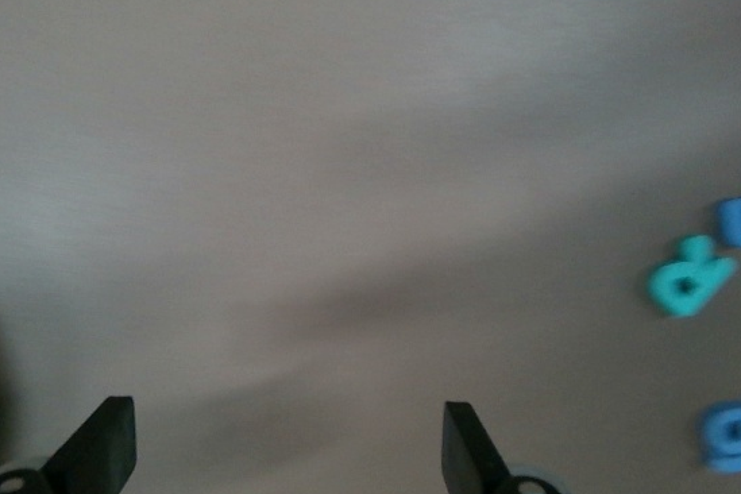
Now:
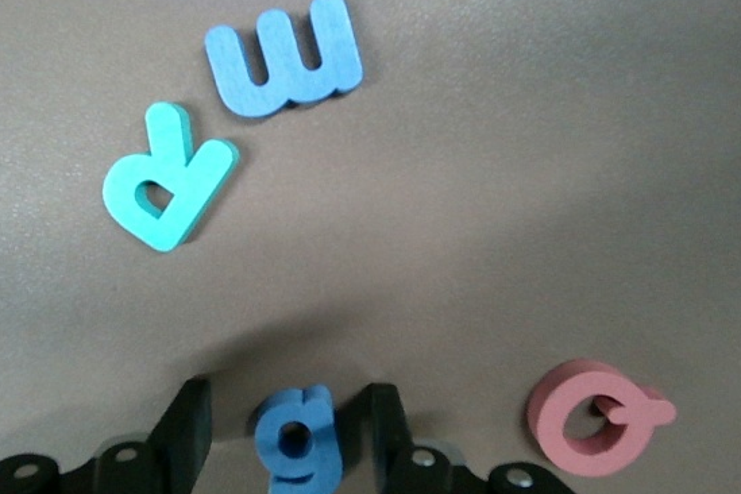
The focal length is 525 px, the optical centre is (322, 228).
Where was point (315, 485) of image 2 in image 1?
out of view
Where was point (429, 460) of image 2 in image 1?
on the gripper
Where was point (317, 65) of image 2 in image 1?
out of view
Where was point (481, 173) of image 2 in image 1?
out of view
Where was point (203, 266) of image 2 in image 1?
[691, 324]
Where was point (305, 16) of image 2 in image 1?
out of view
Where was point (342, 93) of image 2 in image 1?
out of view
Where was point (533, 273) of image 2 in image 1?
out of view
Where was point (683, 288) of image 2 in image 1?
out of view
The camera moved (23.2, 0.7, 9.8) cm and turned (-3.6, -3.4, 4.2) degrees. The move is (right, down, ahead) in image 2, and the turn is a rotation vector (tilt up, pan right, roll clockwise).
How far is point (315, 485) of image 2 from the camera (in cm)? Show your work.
In image 1: out of view, so can't triangulate
Depth by eye: about 15.0 cm
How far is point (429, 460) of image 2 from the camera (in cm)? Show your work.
In image 1: it moves with the camera, so can't triangulate
Depth by eye: about 11.4 cm
